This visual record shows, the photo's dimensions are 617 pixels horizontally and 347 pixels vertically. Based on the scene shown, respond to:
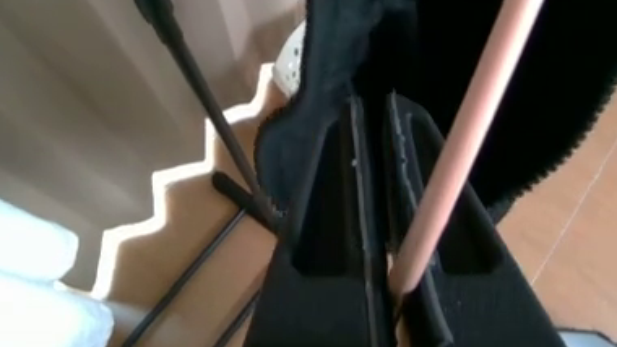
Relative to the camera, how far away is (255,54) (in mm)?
1367

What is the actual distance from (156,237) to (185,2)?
23.90 inches

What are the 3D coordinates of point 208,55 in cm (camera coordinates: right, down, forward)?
(-22.0, -26.3, 118.2)

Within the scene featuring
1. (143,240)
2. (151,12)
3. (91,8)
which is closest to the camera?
(151,12)

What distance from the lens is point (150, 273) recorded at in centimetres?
131.0

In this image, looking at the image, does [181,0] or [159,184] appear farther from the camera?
[159,184]

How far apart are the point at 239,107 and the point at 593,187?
0.913 metres

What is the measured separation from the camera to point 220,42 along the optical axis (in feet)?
3.788

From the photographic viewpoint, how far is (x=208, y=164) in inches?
55.27

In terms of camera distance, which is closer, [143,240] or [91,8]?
[91,8]

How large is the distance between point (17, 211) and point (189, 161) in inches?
21.30

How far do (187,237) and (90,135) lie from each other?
425 mm

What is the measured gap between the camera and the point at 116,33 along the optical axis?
848mm

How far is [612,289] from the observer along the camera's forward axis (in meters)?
1.150

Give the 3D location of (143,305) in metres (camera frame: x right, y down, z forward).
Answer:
(-0.381, 0.305, 1.277)

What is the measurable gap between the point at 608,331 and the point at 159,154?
105.8 centimetres

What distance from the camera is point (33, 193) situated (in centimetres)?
98.8

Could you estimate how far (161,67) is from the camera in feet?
3.402

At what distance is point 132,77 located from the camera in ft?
3.124

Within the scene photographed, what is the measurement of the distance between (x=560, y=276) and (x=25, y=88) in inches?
43.82

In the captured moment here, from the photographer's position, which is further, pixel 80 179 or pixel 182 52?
pixel 80 179

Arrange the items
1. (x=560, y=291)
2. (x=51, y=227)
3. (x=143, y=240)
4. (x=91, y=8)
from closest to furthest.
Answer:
(x=91, y=8) < (x=51, y=227) < (x=560, y=291) < (x=143, y=240)

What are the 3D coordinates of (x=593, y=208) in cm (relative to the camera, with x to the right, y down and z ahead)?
(67.7, 8.3, 123.8)
